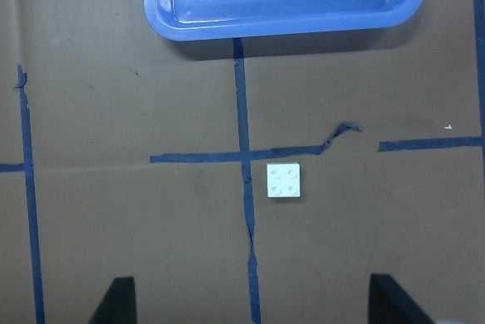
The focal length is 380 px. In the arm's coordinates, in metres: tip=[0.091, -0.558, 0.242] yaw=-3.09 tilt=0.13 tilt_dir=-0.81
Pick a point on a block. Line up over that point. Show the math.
Block: at (283, 175)
Where the gripper would land: (254, 203)
Error right in the image ≈ 0.030 m
Error up in the image ≈ 0.031 m
Image right, in the arm's axes = (cos(yaw), sin(yaw)) = (cos(-3.09), sin(-3.09)) = (-0.999, -0.052)
Image up, in the arm's axes = (-sin(yaw), cos(yaw)) = (0.052, -0.999)
Move = error right · image right + error up · image up = 0.030 · (-0.999, -0.052) + 0.031 · (0.052, -0.999) = (-0.028, -0.033) m
Target = tip + move = (0.091, -0.558) + (-0.028, -0.033) = (0.063, -0.591) m
Distance to move = √((-0.028)² + (-0.033)²) = 0.043 m
Lined up already (within 0.02 m)? 0.043 ≥ 0.02, so no
